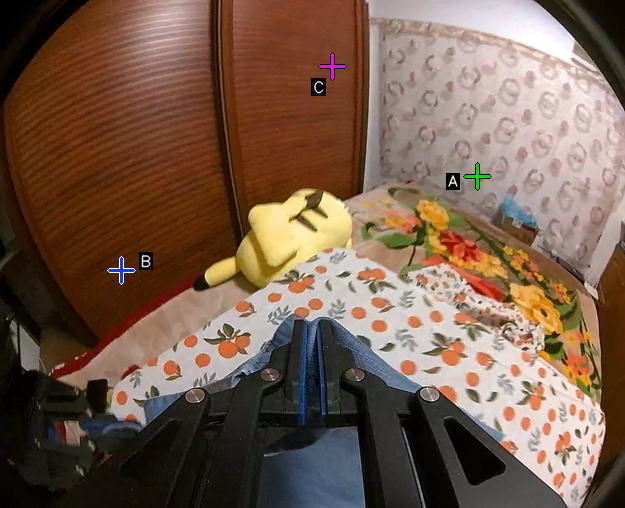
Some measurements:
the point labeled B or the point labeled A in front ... point labeled B
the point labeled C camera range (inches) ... 34
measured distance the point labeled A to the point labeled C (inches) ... 50
